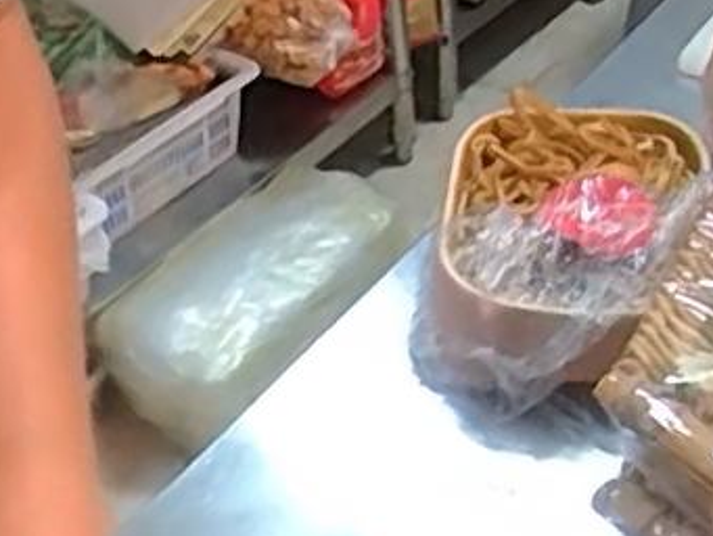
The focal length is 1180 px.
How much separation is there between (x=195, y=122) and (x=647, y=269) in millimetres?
1266

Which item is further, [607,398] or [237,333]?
[237,333]

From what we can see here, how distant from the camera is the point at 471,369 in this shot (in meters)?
0.486

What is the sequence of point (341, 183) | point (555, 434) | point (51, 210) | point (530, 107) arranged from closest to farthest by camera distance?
point (51, 210), point (555, 434), point (530, 107), point (341, 183)

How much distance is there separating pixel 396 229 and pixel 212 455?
1127mm

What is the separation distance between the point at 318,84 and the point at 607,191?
136.3 centimetres

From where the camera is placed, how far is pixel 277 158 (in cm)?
178.6

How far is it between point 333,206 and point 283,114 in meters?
0.199

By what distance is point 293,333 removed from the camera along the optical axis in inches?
57.99

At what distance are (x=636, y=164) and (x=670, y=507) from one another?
0.225 meters

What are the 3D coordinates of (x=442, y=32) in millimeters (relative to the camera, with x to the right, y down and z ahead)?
(146, -399, 2001)

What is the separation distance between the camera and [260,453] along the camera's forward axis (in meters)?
0.621

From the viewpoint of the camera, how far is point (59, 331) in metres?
0.276

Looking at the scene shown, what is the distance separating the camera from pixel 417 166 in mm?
2102

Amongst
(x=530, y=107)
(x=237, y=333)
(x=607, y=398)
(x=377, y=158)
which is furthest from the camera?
(x=377, y=158)

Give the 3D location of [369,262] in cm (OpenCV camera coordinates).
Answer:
(1.8, -0.7, 163.3)

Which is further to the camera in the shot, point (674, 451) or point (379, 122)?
point (379, 122)

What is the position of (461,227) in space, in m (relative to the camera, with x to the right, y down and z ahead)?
(0.045, -0.017, 0.504)

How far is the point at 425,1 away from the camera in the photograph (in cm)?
200.2

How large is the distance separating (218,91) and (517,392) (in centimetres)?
124.6

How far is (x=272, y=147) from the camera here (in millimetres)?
1776

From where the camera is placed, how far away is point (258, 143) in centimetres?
176.6

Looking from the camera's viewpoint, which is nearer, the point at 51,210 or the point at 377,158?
the point at 51,210
